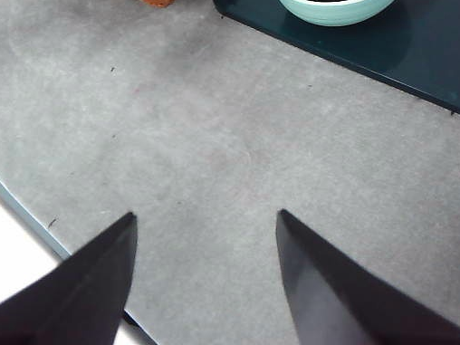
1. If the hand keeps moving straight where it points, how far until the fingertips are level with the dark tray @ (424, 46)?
8.4 inches
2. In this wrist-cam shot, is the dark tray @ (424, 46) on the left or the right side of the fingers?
right
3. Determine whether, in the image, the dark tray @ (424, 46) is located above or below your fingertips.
above
